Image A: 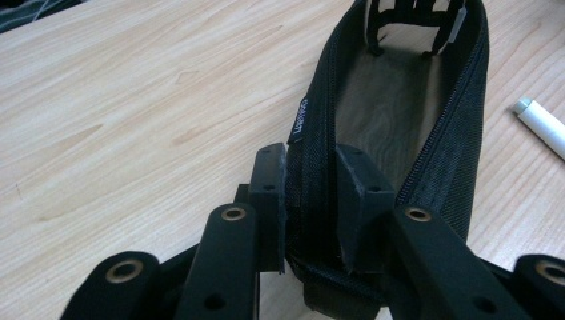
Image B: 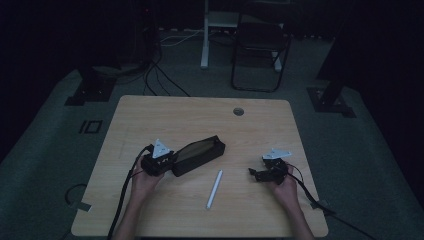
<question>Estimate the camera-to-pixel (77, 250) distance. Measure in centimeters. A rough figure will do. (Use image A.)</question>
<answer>16 centimeters</answer>
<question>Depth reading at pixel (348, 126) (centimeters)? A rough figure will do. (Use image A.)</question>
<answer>20 centimeters</answer>
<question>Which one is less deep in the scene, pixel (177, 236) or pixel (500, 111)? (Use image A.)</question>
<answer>pixel (177, 236)</answer>
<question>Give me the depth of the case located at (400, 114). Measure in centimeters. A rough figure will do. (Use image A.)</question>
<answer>20 centimeters</answer>
